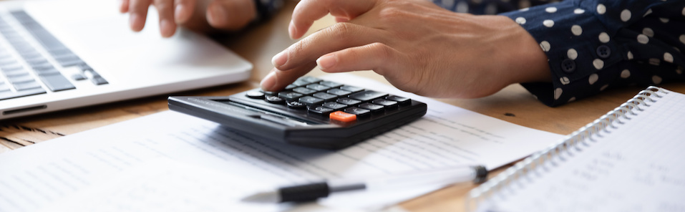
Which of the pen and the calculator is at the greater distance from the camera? the calculator
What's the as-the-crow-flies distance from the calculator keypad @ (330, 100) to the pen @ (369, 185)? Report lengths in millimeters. about 128mm
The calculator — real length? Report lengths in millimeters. about 173mm
